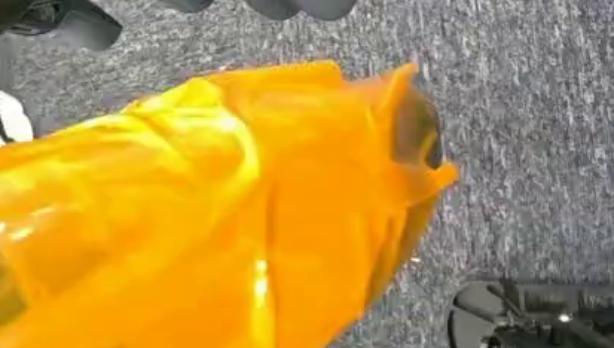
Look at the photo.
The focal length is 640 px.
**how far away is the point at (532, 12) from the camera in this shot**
~21.6 in

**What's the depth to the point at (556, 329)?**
~19.7 in

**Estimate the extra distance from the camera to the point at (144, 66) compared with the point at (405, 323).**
~6.0 in

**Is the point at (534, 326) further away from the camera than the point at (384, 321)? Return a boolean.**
False

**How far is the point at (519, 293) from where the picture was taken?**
~21.9 in

